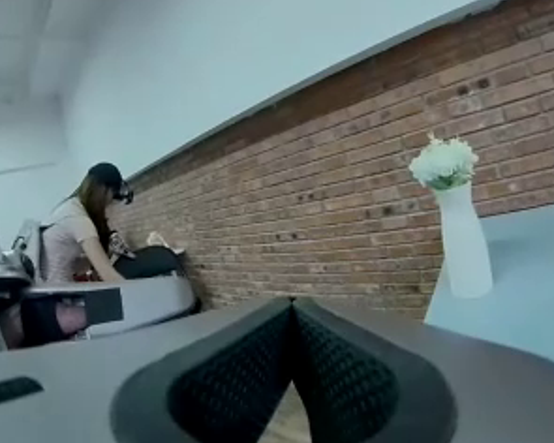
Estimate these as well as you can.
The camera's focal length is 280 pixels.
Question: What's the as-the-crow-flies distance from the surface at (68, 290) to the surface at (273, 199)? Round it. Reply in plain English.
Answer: Close to 4 ft.

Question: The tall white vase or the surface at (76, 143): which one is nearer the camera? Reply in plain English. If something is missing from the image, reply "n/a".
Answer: The tall white vase sits closer.

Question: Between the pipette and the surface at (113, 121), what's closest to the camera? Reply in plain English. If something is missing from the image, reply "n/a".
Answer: n/a

